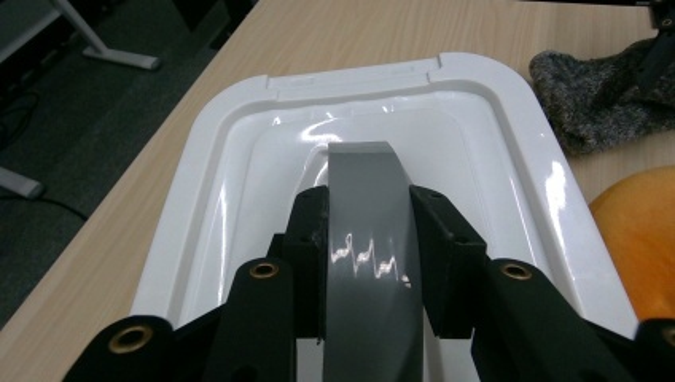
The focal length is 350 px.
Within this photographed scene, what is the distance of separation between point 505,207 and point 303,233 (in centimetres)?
10.6

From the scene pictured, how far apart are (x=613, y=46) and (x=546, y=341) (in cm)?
45.0

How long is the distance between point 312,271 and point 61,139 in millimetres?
1907

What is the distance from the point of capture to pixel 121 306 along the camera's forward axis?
30.6cm

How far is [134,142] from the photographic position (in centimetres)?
142.7

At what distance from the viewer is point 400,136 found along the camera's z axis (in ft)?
0.595

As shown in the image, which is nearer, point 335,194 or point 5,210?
point 335,194

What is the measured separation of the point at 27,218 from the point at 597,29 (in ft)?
5.797

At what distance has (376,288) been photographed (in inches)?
3.36

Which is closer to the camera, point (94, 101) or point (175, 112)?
point (175, 112)

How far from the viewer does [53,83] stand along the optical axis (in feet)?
5.766

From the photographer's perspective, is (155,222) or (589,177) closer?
(589,177)

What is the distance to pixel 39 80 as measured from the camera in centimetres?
179.7

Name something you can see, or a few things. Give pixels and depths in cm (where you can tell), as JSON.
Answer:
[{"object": "white lid", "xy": [238, 183]}, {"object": "grey handle", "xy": [368, 207], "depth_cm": 9.9}]

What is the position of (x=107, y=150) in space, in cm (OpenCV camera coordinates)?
(-95.8, -17.0, 142.9)

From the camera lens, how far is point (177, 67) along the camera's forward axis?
164.6cm

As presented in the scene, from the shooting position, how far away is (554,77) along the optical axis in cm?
31.6

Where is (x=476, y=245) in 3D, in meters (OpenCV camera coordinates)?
(0.030, 0.012, 0.074)
